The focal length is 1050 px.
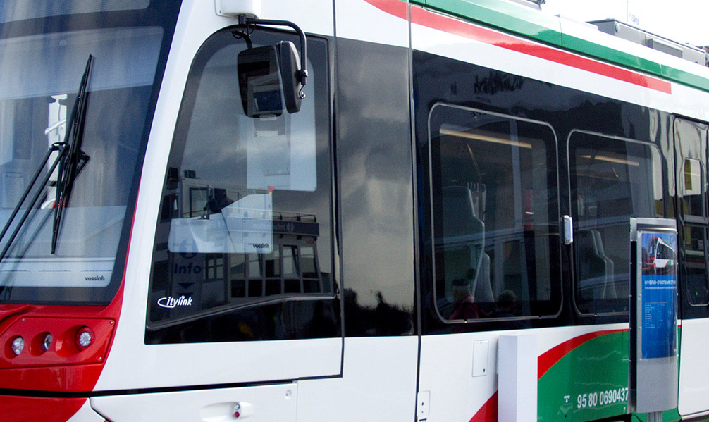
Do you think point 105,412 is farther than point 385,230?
No

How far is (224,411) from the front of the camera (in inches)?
198

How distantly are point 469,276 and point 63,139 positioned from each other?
2.50 metres

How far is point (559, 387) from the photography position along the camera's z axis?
696 centimetres

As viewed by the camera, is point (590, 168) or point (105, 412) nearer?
point (105, 412)

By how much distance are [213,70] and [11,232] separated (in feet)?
3.99

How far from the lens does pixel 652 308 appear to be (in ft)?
23.1

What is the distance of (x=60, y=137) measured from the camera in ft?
17.0

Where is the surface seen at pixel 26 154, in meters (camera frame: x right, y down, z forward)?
(-1.60, -0.28, 5.30)

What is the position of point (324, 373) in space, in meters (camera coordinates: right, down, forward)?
(-0.15, 0.83, 5.38)

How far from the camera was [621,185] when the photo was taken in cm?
783

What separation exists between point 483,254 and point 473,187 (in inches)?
16.6

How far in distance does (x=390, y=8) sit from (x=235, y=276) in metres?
1.88

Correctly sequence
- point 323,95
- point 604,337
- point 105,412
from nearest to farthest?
point 105,412 < point 323,95 < point 604,337

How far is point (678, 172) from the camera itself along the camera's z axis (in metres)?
8.45

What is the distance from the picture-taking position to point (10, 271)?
5064 millimetres

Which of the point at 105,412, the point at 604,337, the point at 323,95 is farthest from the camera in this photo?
the point at 604,337

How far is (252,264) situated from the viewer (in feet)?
17.1

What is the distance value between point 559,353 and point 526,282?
0.60 meters

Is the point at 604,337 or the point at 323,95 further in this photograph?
the point at 604,337

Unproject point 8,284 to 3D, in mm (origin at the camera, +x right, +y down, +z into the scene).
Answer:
(-1602, 341, 5049)

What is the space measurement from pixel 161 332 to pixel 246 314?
45cm

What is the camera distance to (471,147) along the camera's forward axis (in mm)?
6490
